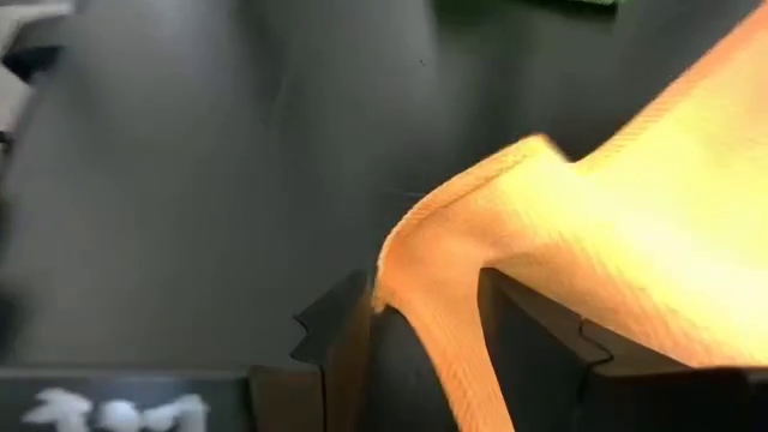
end effector advance needed to reach the soft orange microfiber cloth near x=625, y=229 = 0.6 inches
TCP lateral offset to the soft orange microfiber cloth near x=625, y=229 = 2.5 inches right
